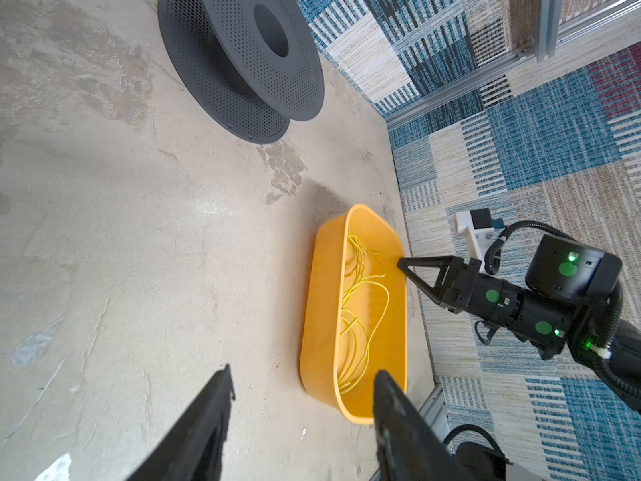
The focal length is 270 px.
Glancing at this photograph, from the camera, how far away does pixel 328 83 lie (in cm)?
54.7

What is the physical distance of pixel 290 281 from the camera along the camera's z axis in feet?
1.12

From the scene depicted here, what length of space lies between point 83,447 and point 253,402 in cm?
13.5

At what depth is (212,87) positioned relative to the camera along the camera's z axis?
29.5cm

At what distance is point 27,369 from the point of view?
147mm

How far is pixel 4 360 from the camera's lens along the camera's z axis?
5.53 inches

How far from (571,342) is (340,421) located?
0.29 metres

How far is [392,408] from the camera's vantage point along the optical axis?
0.08 metres

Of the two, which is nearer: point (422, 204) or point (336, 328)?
point (336, 328)

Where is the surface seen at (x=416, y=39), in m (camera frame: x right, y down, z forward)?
(0.217, -0.427, 0.616)

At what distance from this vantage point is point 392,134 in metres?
0.89

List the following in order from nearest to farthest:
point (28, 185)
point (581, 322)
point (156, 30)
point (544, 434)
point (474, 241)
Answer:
point (28, 185), point (156, 30), point (581, 322), point (474, 241), point (544, 434)

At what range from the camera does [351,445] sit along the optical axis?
0.38m

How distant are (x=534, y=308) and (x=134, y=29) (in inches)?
20.55

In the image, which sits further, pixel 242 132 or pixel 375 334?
pixel 375 334

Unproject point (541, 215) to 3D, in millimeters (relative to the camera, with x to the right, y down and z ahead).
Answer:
(508, -56, 658)

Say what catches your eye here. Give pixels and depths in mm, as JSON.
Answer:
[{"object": "dark grey perforated spool", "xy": [240, 71], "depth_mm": 245}, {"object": "yellow tray", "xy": [315, 333], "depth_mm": 322}]

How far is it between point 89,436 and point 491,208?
32.39 inches
